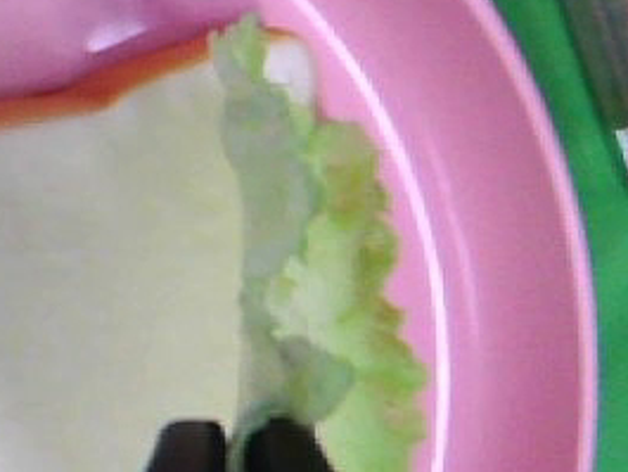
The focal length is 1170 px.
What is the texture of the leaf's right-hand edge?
Ruffled and wavy
Depth of the lettuce at (337, 273) from the viewer in cm? Digits only.
18.8
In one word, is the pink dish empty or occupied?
Occupied
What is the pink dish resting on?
A green surface
